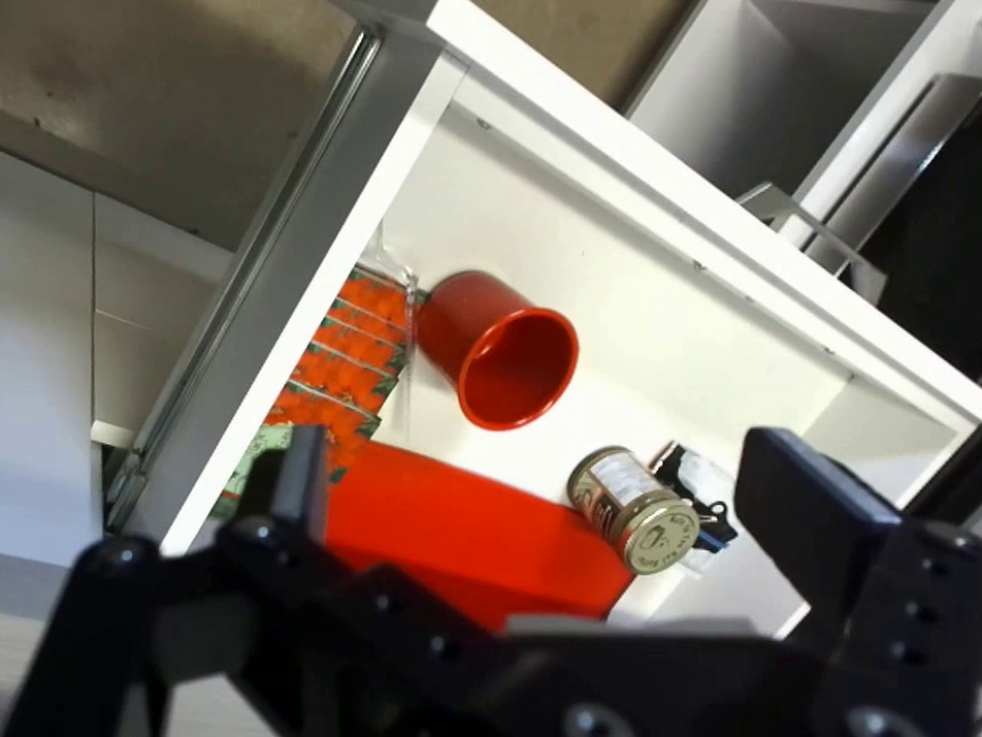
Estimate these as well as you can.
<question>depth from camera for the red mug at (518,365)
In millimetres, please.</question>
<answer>Estimated at 565 millimetres.</answer>
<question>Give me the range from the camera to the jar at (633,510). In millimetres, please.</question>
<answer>It's roughly 630 millimetres from the lens.</answer>
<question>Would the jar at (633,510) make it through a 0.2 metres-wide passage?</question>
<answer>Yes.</answer>
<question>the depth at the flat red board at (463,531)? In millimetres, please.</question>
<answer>It's about 658 millimetres away.</answer>
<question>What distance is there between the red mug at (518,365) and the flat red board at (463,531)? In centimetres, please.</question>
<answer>About 17 centimetres apart.</answer>
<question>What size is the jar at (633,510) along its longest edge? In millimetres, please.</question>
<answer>112 millimetres or so.</answer>
